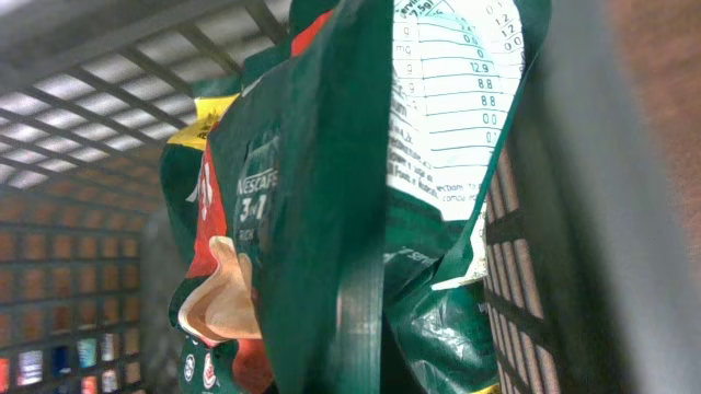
Q: Estimate depth: the spot at pixel (182, 116). Measure in cm.
A: ~25.4 cm
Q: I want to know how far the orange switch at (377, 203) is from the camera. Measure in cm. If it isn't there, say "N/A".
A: N/A
Q: Where in the image can you see any basket wall? If it isn't there, say "N/A".
A: (88, 142)
Q: In this photo, does the spot at pixel (21, 135) lie less than 16 cm from the point the shot was taken from? Answer yes or no.
A: no
